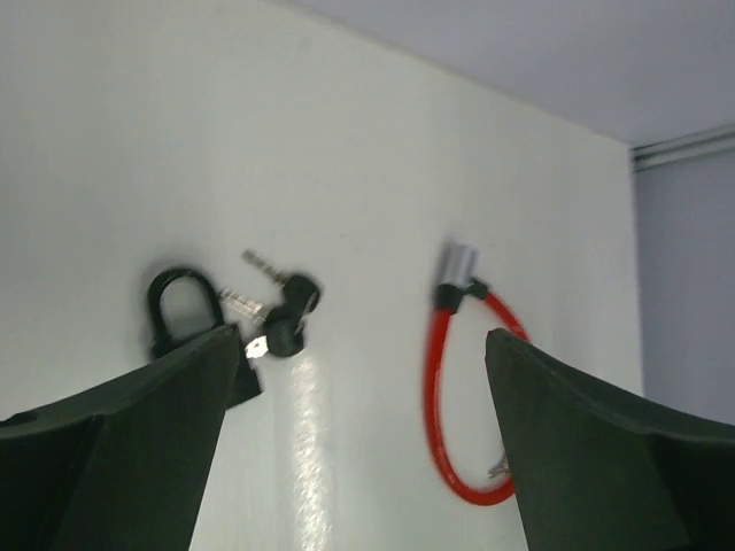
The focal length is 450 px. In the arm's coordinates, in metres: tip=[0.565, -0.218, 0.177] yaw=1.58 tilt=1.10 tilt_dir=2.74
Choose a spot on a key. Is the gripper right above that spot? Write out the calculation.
Key: pixel (300, 289)
Going straight down, the gripper lands at: (200, 326)
Gap right in the image ≈ 0.066 m
Gap up in the image ≈ 0.024 m
Image right, in the arm's axes = (cos(yaw), sin(yaw)) = (cos(1.58), sin(1.58)) = (-0.009, 1.000)
Image up, in the arm's axes = (-sin(yaw), cos(yaw)) = (-1.000, -0.009)
Move = gap right × image right + gap up × image up = 0.066 × (-0.009, 1.000) + 0.024 × (-1.000, -0.009) = (-0.025, 0.066) m
New position = tip + move = (0.565, -0.218) + (-0.025, 0.066) = (0.540, -0.152) m
Distance to move = √((-0.025)² + 0.066²) = 0.071 m
Lined up (within 0.02 m)? 0.071 ≥ 0.02, so no
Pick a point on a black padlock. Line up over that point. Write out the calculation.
Black padlock: pixel (246, 387)
Going straight down, the gripper lands at: (200, 326)
Gap right in the image ≈ 0.021 m
Gap up in the image ≈ -0.036 m
Image right, in the arm's axes = (cos(yaw), sin(yaw)) = (cos(1.58), sin(1.58)) = (-0.009, 1.000)
Image up, in the arm's axes = (-sin(yaw), cos(yaw)) = (-1.000, -0.009)
Move = gap right × image right + gap up × image up = 0.021 × (-0.009, 1.000) + (-0.036) × (-1.000, -0.009) = (0.036, 0.021) m
New position = tip + move = (0.565, -0.218) + (0.036, 0.021) = (0.601, -0.197) m
Distance to move = √(0.036² + 0.021²) = 0.042 m
Already lined up (within 0.02 m)? 0.042 ≥ 0.02, so no
